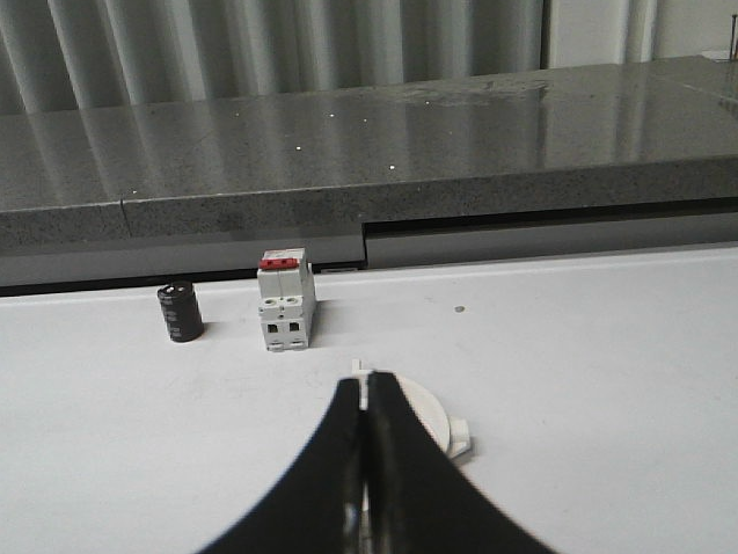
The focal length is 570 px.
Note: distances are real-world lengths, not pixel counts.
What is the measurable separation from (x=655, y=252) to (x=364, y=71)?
71.0 centimetres

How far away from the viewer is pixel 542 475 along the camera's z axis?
334mm

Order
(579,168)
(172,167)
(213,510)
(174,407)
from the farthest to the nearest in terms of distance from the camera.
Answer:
(172,167) > (579,168) > (174,407) > (213,510)

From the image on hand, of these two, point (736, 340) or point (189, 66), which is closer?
point (736, 340)

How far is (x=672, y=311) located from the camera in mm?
473

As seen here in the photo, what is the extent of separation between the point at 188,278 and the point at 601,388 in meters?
0.41

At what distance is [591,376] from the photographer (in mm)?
410

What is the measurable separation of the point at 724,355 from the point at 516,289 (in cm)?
16.9

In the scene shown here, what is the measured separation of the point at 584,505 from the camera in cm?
31.3

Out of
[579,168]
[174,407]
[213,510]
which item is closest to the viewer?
[213,510]

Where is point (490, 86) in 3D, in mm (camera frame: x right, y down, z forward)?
(203, -319, 953)

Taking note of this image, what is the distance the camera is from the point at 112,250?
1.919 feet

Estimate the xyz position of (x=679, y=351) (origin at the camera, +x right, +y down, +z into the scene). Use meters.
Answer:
(0.227, 0.055, 0.425)

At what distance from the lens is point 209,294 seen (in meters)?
0.57

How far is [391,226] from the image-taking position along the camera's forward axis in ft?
1.90

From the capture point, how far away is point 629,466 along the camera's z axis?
13.19 inches

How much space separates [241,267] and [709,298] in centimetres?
43.1

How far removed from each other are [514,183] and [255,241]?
0.26 meters

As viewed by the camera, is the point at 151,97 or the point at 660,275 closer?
the point at 660,275

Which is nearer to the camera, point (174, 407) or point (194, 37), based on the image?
point (174, 407)

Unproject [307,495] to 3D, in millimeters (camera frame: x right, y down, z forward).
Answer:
(-8, 28, 73)

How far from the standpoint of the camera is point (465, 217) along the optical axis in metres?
0.57

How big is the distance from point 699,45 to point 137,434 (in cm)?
114.6
